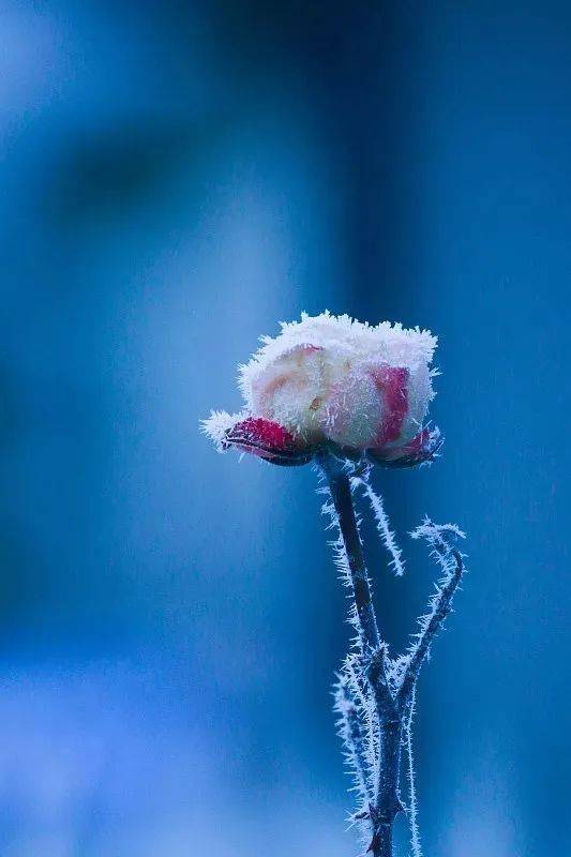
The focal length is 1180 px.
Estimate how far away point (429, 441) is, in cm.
23.6
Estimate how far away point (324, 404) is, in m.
0.223
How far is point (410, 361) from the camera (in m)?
0.229
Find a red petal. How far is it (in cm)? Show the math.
Position in the image: (268, 441)
Opposite edges: (228, 429), (312, 456)
Span in the image = √((312 - 228)² + (456 - 429)²) = 88 px
Actual span ≈ 1.7 cm
Distance = focal length × actual span / span in the image = 1180 × 1.7 / 88 = 22.8 cm
